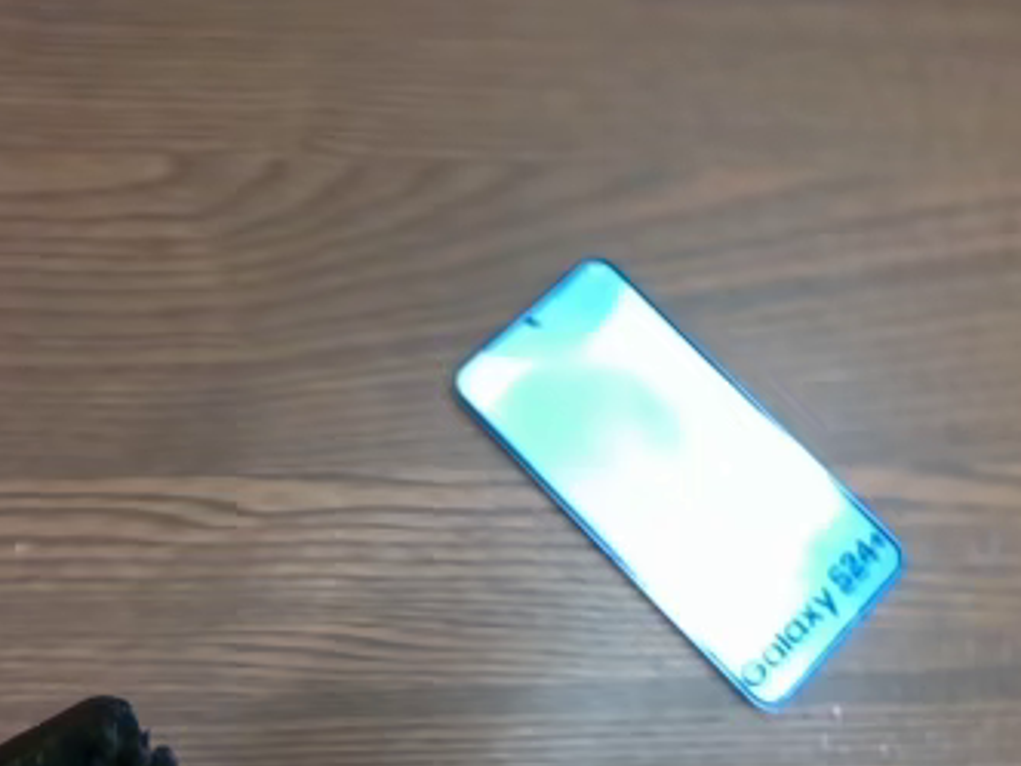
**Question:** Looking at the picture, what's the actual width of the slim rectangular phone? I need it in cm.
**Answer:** 7.3 centimetres

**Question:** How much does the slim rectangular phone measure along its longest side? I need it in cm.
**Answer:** 15.6 centimetres

